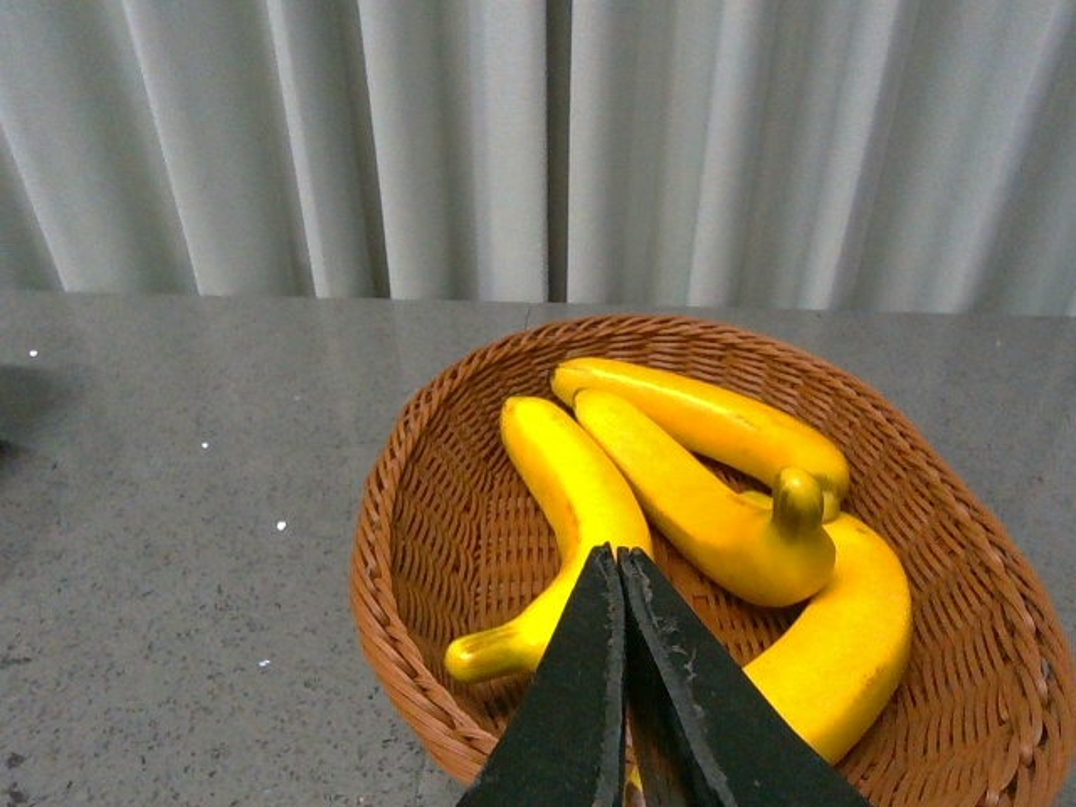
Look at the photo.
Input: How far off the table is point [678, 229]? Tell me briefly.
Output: It's 6.3 centimeters up.
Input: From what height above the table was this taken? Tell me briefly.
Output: The camera is at 24.2 centimeters.
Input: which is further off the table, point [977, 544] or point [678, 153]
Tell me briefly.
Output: Point [678, 153] is higher.
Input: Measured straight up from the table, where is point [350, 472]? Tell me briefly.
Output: Its height is 0.0 centimeters.
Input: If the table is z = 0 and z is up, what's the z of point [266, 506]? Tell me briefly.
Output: It's 0.0 centimeters up.
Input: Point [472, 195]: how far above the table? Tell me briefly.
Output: Its height is 9.2 centimeters.
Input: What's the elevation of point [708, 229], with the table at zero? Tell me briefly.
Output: Its height is 6.8 centimeters.
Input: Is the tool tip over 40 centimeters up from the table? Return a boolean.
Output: False
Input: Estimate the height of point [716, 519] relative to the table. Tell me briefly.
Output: It's 4.8 centimeters up.
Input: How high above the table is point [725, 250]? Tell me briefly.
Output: Its height is 4.8 centimeters.
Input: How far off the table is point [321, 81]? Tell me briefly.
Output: It's 19.1 centimeters up.
